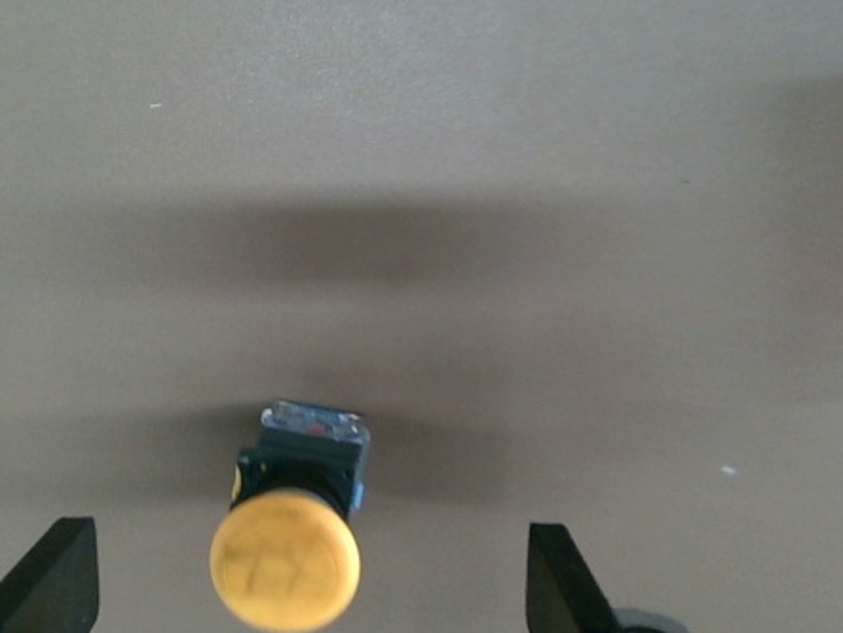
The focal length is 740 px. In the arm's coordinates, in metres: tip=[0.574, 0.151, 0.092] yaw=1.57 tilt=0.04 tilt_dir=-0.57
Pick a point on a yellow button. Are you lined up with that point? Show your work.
Yellow button: at (283, 552)
Spot straight below the gripper: (337, 423)
Offset right in the picture ≈ -0.011 m
Offset up in the picture ≈ -0.014 m
Picture right, in the arm's axes = (cos(yaw), sin(yaw)) = (cos(1.57), sin(1.57)) = (0.001, 1.000)
Picture up, in the arm's axes = (-sin(yaw), cos(yaw)) = (-1.000, 0.001)
Move = offset right × picture right + offset up × picture up = -0.011 × (0.001, 1.000) + (-0.014) × (-1.000, 0.001) = (0.014, -0.011) m
New position = tip + move = (0.574, 0.151) + (0.014, -0.011) = (0.588, 0.140) m
Distance to move = √(0.014² + (-0.011)²) = 0.018 m
Lined up (within 0.02 m)? 0.018 < 0.02, so yes
